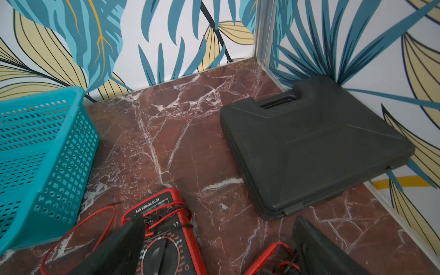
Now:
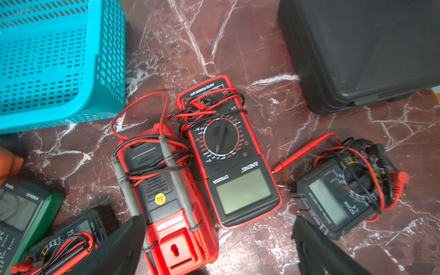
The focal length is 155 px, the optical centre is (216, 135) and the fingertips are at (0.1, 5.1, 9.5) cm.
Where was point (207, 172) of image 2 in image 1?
out of view
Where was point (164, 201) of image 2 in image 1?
out of view
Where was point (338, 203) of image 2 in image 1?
out of view
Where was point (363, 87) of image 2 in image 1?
[286, 198]
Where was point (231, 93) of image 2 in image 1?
[175, 207]
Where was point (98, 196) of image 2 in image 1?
out of view
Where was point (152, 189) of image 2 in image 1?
out of view
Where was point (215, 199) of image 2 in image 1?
out of view
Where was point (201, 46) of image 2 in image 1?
[160, 157]
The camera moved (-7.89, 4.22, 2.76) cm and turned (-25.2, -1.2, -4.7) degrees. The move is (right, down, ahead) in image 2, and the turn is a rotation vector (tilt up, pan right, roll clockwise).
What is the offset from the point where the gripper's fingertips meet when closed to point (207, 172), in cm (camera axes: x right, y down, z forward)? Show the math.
Same point in image 1: out of view, so can't triangulate
Depth by eye ≈ 20.3 cm
Right of the camera ≈ -1.2 cm
Down from the camera ≈ 4.5 cm
Offset = (right, down, depth) − fingertips = (-1.2, 4.5, 20.3) − (0.1, 5.1, 9.5) = (-1.3, -0.6, 10.8) cm
Between the fingers? no
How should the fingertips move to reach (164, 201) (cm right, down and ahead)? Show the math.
Same point in image 1: out of view, so can't triangulate
Depth by eye ≈ 18.5 cm
Right of the camera ≈ -6.2 cm
Down from the camera ≈ 7.3 cm
Offset = (right, down, depth) − fingertips = (-6.2, 7.3, 18.5) − (0.1, 5.1, 9.5) = (-6.3, 2.2, 9.0) cm
Between the fingers? no
